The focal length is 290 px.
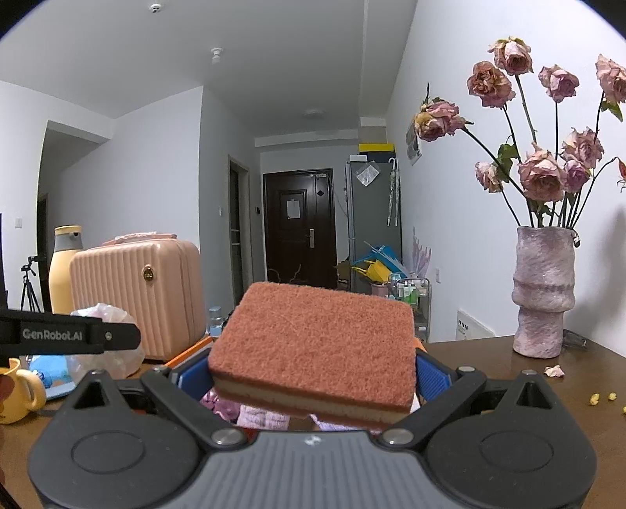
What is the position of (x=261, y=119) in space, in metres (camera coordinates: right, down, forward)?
(-0.732, -2.302, 3.601)

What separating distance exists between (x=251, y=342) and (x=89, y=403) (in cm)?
7.5

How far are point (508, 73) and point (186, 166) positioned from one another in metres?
2.888

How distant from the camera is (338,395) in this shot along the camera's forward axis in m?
0.107

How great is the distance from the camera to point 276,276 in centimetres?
496.4

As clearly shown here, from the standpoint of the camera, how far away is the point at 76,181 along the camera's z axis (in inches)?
105.78

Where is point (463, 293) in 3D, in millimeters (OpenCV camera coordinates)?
(764, 56, 1353)

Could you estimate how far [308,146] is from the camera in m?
4.500

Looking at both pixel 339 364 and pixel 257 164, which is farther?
pixel 257 164

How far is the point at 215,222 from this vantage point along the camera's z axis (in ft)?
10.042

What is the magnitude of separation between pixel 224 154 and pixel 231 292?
1.738 metres

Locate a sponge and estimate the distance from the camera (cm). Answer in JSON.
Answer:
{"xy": [313, 337], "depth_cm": 12.9}

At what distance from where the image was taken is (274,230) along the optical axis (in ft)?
15.884

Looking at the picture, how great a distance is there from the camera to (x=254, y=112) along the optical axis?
3.337 metres

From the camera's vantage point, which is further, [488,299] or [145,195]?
[145,195]

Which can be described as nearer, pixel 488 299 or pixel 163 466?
pixel 163 466

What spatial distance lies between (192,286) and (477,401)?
22.22 inches

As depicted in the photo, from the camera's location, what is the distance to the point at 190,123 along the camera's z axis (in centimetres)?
249.3
